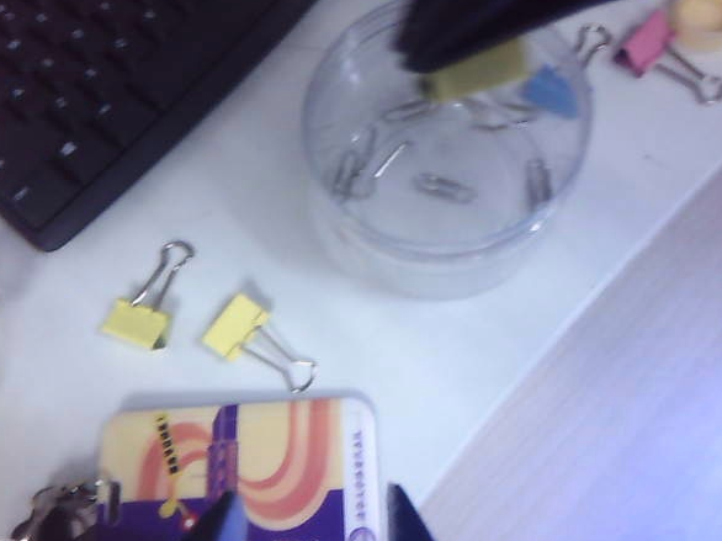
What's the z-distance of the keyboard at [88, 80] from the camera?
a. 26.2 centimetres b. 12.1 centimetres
a
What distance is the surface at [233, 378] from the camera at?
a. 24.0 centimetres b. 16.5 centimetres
a
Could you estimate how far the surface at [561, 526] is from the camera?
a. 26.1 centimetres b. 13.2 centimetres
a
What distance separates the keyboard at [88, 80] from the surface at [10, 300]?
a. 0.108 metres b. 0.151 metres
a
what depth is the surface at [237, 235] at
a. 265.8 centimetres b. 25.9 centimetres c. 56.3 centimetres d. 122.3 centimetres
b
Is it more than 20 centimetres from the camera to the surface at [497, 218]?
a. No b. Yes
b
